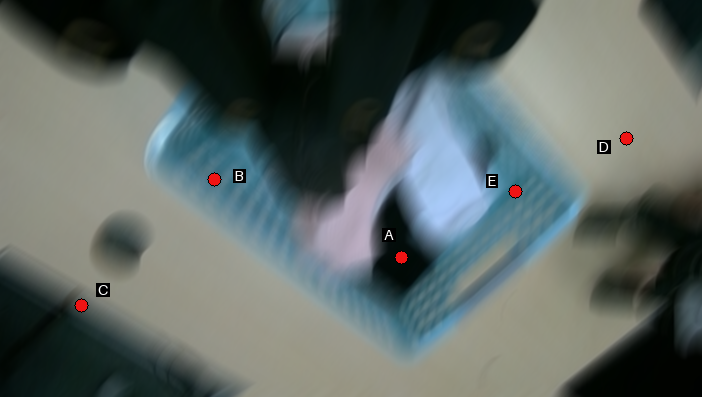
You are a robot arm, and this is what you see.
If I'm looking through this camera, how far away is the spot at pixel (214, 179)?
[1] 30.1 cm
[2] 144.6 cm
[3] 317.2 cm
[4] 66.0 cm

[1]

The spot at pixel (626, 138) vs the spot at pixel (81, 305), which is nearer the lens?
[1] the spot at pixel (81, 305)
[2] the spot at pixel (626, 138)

[2]

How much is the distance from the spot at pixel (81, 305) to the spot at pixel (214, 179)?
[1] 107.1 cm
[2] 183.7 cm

[1]

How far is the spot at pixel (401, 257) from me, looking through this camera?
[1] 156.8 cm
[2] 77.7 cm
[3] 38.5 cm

[3]

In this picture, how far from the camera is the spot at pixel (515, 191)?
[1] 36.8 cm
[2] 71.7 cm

[1]

